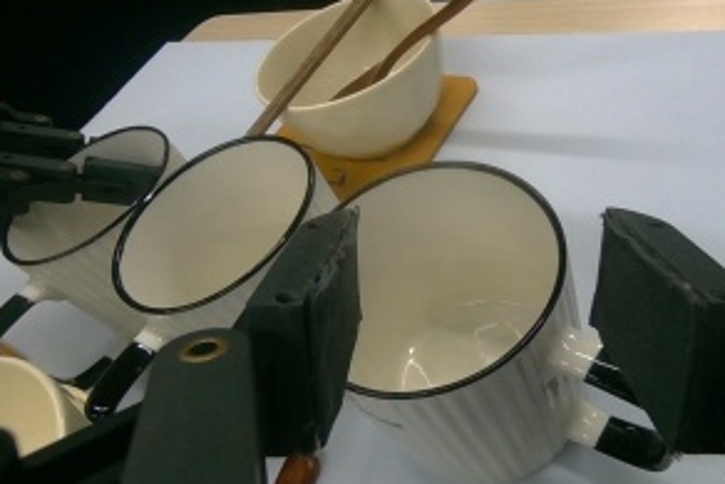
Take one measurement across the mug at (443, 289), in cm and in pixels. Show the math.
True size ~ 11.7 cm
Opposite edges: (391, 177), (529, 472)
Apparent size = sqrt((529 - 391)**2 + (472 - 177)**2) = 326 px
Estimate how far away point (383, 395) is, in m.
0.142
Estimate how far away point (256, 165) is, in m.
0.243
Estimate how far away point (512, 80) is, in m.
0.371
